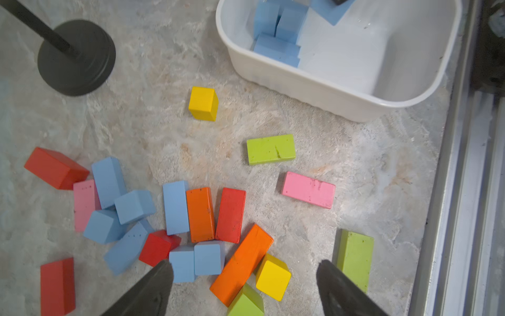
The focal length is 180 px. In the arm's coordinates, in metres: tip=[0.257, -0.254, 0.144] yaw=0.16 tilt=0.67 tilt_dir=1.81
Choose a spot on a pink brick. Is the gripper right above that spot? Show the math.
Pink brick: at (308, 189)
Spot straight below the gripper: (252, 232)
Gap right in the picture ≈ 0.068 m
Gap up in the picture ≈ 0.045 m
Picture right, in the arm's axes = (cos(yaw), sin(yaw)) = (cos(0.16), sin(0.16)) = (0.987, 0.159)
Picture up, in the arm's axes = (-sin(yaw), cos(yaw)) = (-0.159, 0.987)
Move = gap right · picture right + gap up · picture up = 0.068 · (0.987, 0.159) + 0.045 · (-0.159, 0.987) = (0.060, 0.055) m
Target = tip + move = (0.257, -0.254) + (0.060, 0.055) = (0.317, -0.199) m
Distance to move = √(0.060² + 0.055²) = 0.081 m
Lined up (within 0.02 m)? 0.081 ≥ 0.02, so no
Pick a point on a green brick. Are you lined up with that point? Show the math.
Green brick: at (270, 149)
Spot straight below the gripper: (252, 232)
Gap right in the picture ≈ 0.024 m
Gap up in the picture ≈ 0.092 m
Picture right, in the arm's axes = (cos(yaw), sin(yaw)) = (cos(0.16), sin(0.16)) = (0.987, 0.159)
Picture up, in the arm's axes = (-sin(yaw), cos(yaw)) = (-0.159, 0.987)
Move = gap right · picture right + gap up · picture up = 0.024 · (0.987, 0.159) + 0.092 · (-0.159, 0.987) = (0.009, 0.095) m
Target = tip + move = (0.257, -0.254) + (0.009, 0.095) = (0.266, -0.159) m
Distance to move = √(0.009² + 0.095²) = 0.095 m
Lined up (within 0.02 m)? 0.095 ≥ 0.02, so no
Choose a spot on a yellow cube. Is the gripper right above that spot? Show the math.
Yellow cube: at (203, 104)
Spot straight below the gripper: (252, 232)
Gap right in the picture ≈ -0.058 m
Gap up in the picture ≈ 0.143 m
Picture right, in the arm's axes = (cos(yaw), sin(yaw)) = (cos(0.16), sin(0.16)) = (0.987, 0.159)
Picture up, in the arm's axes = (-sin(yaw), cos(yaw)) = (-0.159, 0.987)
Move = gap right · picture right + gap up · picture up = -0.058 · (0.987, 0.159) + 0.143 · (-0.159, 0.987) = (-0.080, 0.132) m
Target = tip + move = (0.257, -0.254) + (-0.080, 0.132) = (0.177, -0.122) m
Distance to move = √((-0.080)² + 0.132²) = 0.154 m
Lined up (within 0.02 m)? 0.154 ≥ 0.02, so no
